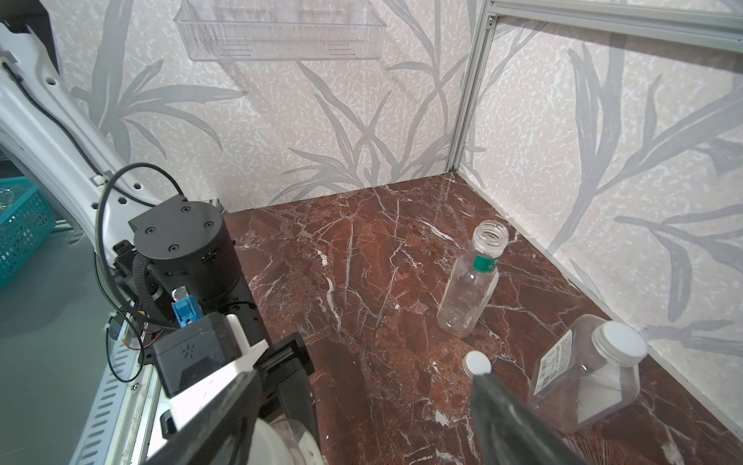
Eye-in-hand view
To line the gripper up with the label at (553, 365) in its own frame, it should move 25.9 centimetres to the right and 22.0 centimetres down.
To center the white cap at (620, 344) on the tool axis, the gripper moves 26.7 centimetres to the right and 12.9 centimetres down.
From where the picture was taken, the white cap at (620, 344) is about 27.2 centimetres away.
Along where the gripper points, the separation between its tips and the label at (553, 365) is 18.4 centimetres.
